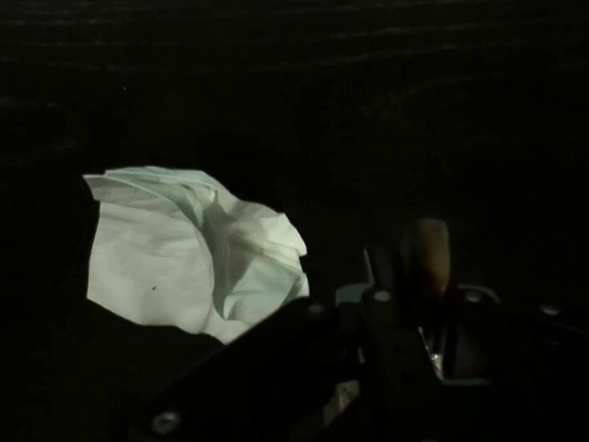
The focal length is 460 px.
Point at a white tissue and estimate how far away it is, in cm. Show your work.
Location: (226, 265)
Endpoints: (91, 257), (306, 251)
Span in the image = sqrt((306 - 91)^2 + (257 - 251)^2) = 215 px
Physical span: about 14.4 cm
Distance from the camera = focal length * physical span / span in the image = 460 * 14.4 / 215 = 30.8 cm
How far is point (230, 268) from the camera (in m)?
0.294
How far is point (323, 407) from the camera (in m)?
0.122
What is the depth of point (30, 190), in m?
0.286
